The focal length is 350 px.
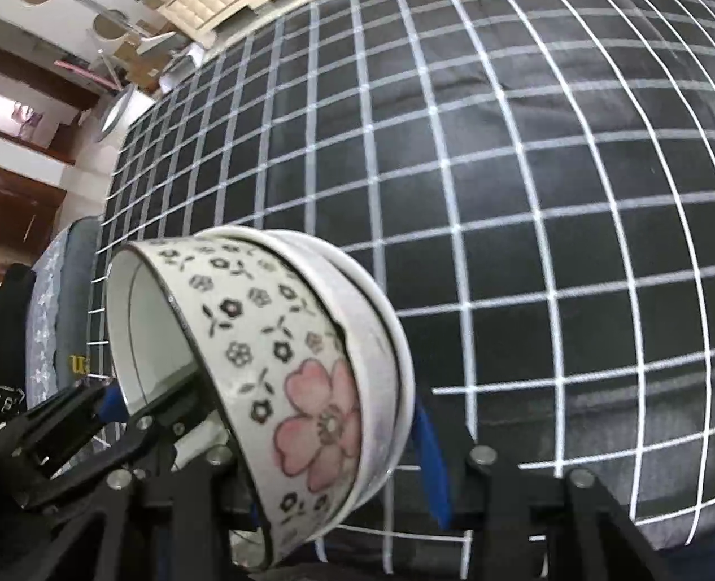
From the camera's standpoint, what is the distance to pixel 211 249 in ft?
0.265

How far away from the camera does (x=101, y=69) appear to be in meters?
1.282

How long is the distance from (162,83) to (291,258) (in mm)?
1864

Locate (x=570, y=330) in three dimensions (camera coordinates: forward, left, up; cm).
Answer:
(16.2, -11.6, -2.1)

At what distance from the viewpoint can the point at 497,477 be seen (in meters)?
0.068

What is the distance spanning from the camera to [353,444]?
0.270 ft

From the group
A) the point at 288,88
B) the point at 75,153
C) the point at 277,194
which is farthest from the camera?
the point at 75,153

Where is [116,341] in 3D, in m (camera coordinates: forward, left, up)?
(0.114, 0.098, -0.020)

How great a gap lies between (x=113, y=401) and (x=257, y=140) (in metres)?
0.258

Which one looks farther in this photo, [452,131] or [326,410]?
[452,131]

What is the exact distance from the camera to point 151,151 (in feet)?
1.315

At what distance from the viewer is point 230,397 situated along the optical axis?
0.061 m

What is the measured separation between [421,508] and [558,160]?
229 mm

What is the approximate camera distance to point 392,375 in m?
0.098

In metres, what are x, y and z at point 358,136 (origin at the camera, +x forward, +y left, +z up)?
(0.245, -0.001, 0.117)

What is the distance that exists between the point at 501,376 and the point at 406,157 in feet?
0.506

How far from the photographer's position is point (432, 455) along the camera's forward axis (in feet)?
0.276

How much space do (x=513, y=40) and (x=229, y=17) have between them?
1814 mm

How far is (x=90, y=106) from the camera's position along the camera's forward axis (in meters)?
2.303

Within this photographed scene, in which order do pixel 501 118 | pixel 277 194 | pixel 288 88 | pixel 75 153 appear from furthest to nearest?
pixel 75 153
pixel 288 88
pixel 277 194
pixel 501 118

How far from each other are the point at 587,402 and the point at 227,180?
0.335 m

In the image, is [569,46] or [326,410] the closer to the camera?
[326,410]

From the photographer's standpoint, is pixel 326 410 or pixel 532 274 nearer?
pixel 326 410
